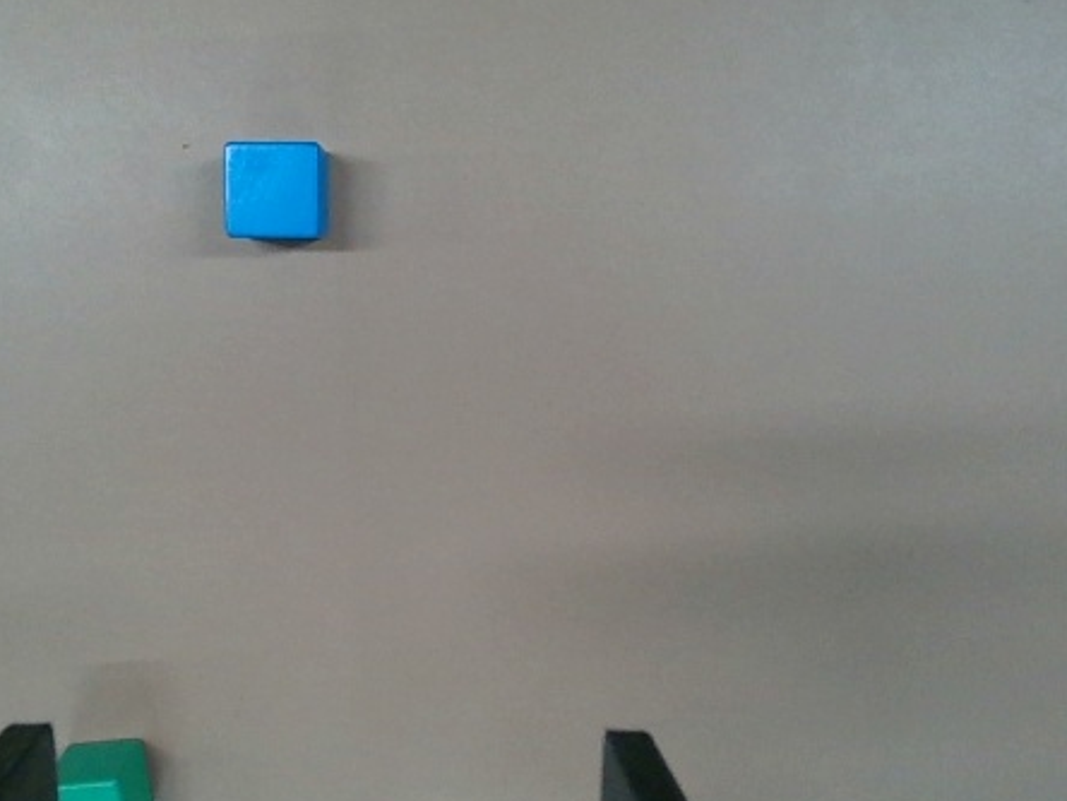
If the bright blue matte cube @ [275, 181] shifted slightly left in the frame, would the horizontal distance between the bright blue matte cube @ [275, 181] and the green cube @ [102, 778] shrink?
yes

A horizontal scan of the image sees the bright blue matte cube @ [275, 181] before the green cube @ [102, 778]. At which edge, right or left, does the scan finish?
left

